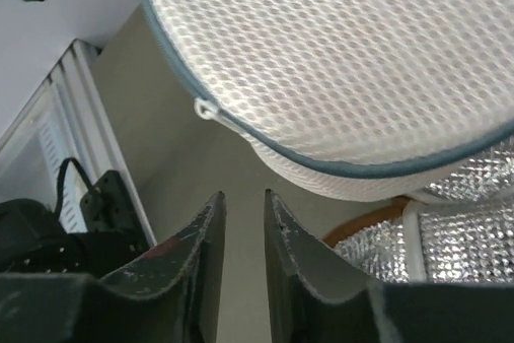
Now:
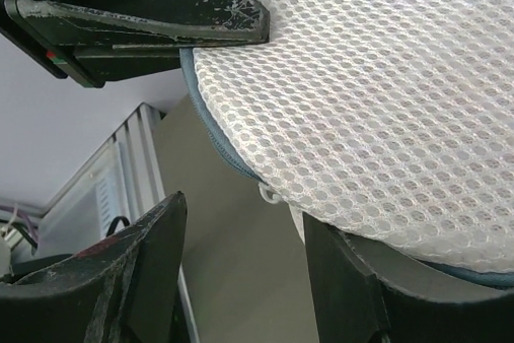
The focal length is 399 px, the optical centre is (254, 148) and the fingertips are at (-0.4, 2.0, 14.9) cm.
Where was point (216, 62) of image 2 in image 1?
out of view
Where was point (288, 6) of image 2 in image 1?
out of view
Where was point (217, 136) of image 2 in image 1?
[169, 49]
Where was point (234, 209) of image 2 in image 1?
[187, 135]
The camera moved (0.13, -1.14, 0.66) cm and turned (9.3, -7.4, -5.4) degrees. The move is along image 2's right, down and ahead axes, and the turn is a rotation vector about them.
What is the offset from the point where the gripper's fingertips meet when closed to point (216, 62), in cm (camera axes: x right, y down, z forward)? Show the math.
Same point in image 1: out of view, so can't triangulate
Estimated depth ~ 13.7 cm
Right of the camera = (x - centre x) * depth / focal length = (216 - 254) * 13.7 / 399 = -1.3 cm
Down from the camera = (y - centre y) * depth / focal length = (62 - 148) * 13.7 / 399 = -3.0 cm
Offset = (right, down, depth) - fingertips = (-1.3, -3.0, 13.7) - (-0.4, 2.0, 14.9) = (-0.9, -5.0, -1.2) cm
Is that point where the fingertips would close? no
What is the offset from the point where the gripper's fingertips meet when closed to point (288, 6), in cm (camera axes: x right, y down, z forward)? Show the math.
Same point in image 1: out of view, so can't triangulate
Estimated depth ~ 13.9 cm
Right of the camera = (x - centre x) * depth / focal length = (288 - 254) * 13.9 / 399 = 1.2 cm
Down from the camera = (y - centre y) * depth / focal length = (6 - 148) * 13.9 / 399 = -4.9 cm
Offset = (right, down, depth) - fingertips = (1.2, -4.9, 13.9) - (-0.4, 2.0, 14.9) = (1.6, -6.9, -1.0) cm
Is that point where the fingertips would close? no
